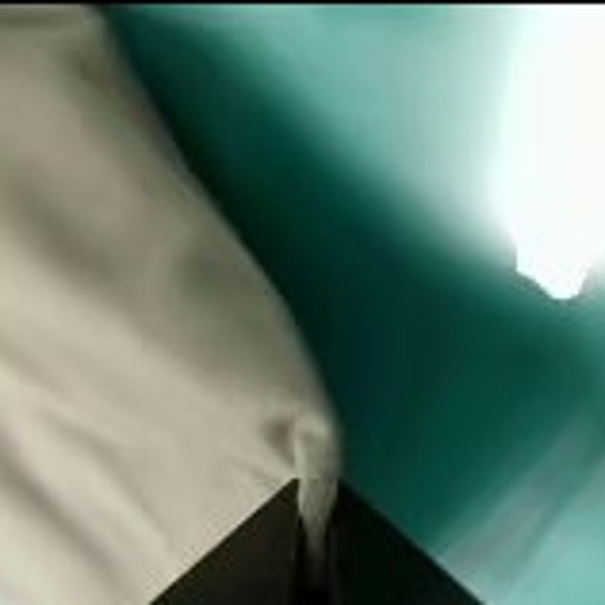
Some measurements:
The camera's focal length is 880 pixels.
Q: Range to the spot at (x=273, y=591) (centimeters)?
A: Its depth is about 11.5 cm.
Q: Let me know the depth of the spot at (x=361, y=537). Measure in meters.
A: About 0.131 m from the camera.
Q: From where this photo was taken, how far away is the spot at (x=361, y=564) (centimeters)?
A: 12.3 cm.
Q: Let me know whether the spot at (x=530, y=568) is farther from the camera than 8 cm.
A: Yep
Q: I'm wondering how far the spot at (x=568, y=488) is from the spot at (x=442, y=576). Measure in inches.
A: 2.5 in
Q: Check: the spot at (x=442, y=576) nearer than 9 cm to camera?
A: Nope
